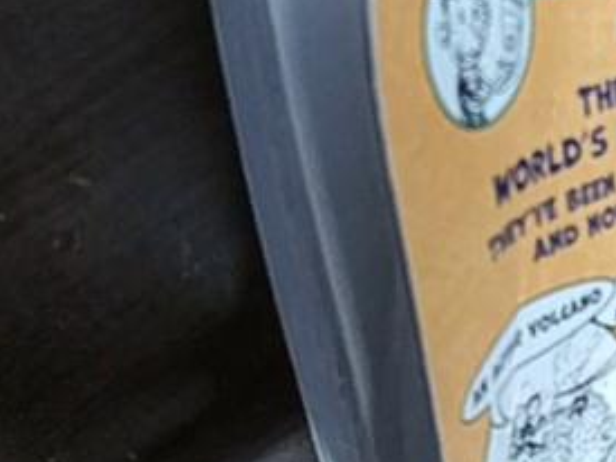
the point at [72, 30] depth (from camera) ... 10.2 centimeters
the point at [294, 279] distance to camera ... 10.7 centimeters
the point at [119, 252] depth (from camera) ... 11.1 centimeters
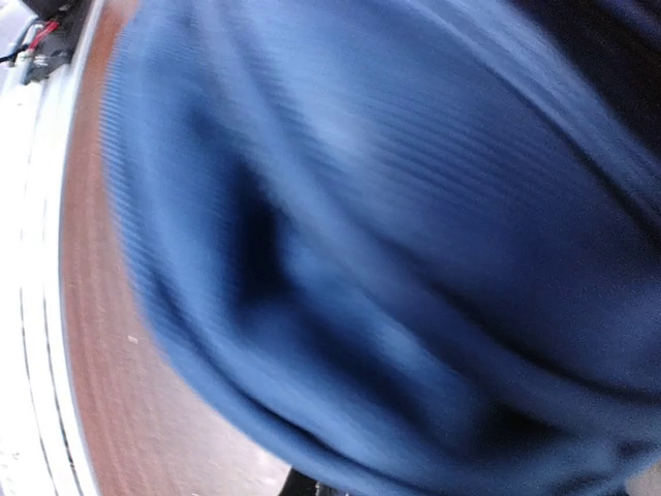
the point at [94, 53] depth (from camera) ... 20.3 centimeters
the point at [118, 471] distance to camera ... 13.8 centimeters
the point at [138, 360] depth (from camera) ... 14.8 centimeters
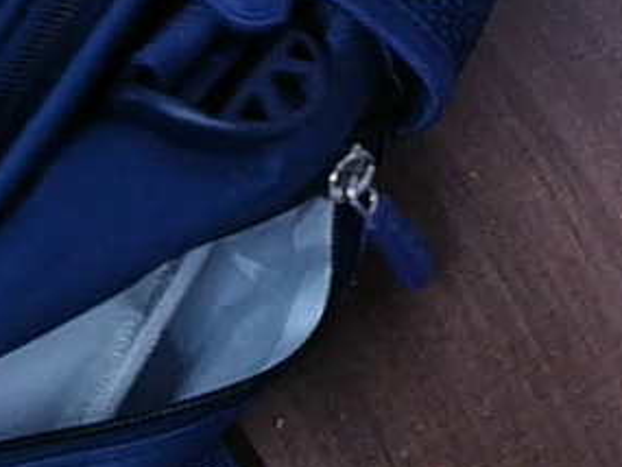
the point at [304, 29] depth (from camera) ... 11.5 centimeters
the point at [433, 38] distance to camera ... 11.8 centimeters
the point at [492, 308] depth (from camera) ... 18.5 centimeters
